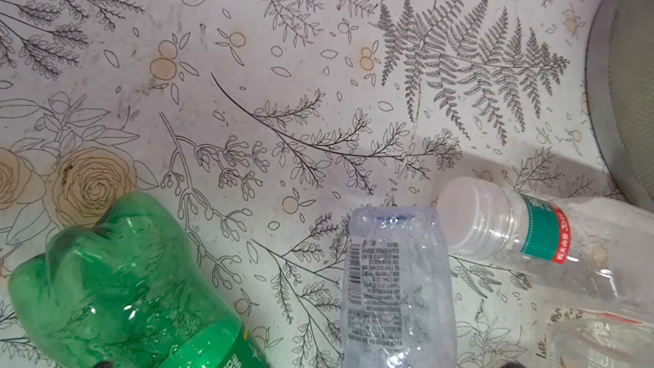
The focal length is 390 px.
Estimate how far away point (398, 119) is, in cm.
23.7
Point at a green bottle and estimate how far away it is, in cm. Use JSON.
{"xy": [112, 298], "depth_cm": 13.7}
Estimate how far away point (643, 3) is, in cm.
26.0
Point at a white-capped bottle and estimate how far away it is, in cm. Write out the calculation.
Location: (645, 269)
Edges: (596, 311), (624, 203)
Size in pixels = √((624 - 596)² + (311 - 203)²) = 112 px
Real size ≈ 5.7 cm
Distance = focal length × real size / size in pixels = 390 × 5.7 / 112 = 19.8 cm
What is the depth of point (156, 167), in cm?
19.4
